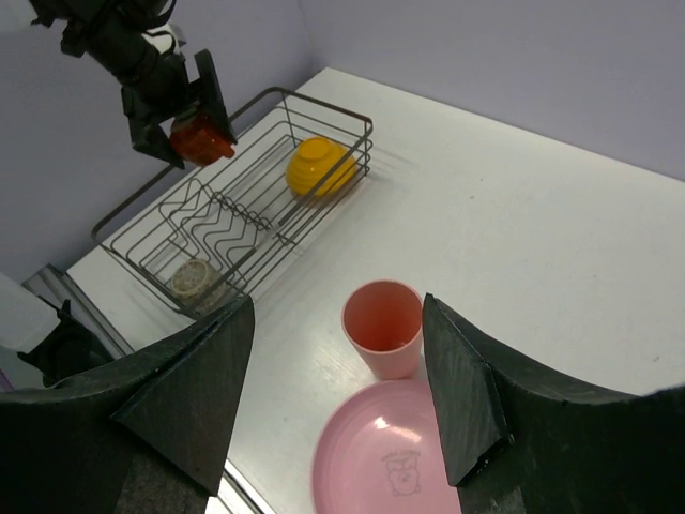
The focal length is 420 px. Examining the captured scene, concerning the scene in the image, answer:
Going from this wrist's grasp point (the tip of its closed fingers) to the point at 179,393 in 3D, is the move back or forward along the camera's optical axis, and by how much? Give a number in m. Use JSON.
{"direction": "back", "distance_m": 0.063}

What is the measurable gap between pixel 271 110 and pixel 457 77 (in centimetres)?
43.8

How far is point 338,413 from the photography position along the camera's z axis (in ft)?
1.598

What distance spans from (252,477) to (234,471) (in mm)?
23

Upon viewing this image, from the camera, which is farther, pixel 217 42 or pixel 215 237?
pixel 217 42

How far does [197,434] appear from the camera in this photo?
0.097m

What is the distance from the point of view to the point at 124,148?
0.762 meters

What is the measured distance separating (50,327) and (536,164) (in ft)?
2.376

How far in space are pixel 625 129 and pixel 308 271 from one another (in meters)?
0.519

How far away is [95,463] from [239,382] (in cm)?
7.0

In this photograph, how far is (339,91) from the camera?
0.915 metres

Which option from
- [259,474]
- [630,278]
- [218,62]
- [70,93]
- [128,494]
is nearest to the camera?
[128,494]

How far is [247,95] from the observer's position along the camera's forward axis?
921 millimetres

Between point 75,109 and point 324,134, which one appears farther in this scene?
point 324,134

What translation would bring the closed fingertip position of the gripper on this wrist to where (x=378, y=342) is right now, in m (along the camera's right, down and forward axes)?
(0.040, 0.091, 0.378)

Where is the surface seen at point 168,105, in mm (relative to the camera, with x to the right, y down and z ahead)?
(-224, -184, 513)

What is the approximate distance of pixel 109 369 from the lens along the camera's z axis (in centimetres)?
8.4

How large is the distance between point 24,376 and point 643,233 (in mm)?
923

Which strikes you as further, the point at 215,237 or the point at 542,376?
the point at 215,237

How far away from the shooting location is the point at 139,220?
78.3cm

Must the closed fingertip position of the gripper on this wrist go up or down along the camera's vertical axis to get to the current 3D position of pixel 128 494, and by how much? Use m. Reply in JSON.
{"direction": "down", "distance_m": 0.023}

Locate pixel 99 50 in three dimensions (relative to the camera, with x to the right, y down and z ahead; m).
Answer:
(-0.261, -0.212, 0.431)

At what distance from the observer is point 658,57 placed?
527 millimetres

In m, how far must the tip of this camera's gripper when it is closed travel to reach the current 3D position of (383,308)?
0.344

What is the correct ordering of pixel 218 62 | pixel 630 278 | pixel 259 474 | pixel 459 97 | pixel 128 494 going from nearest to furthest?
1. pixel 128 494
2. pixel 259 474
3. pixel 630 278
4. pixel 459 97
5. pixel 218 62

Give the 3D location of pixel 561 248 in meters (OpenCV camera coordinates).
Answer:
(0.297, -0.009, 0.589)

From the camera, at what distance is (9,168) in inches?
25.28
